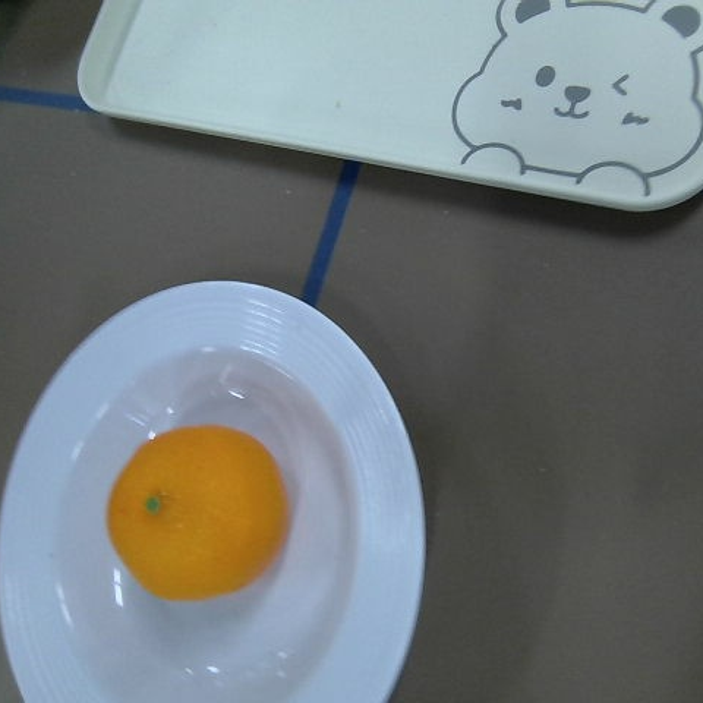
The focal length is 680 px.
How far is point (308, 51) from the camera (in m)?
0.368
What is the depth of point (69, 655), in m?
0.308
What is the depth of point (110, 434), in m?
0.331
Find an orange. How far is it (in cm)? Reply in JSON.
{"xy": [198, 501], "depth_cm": 26.6}
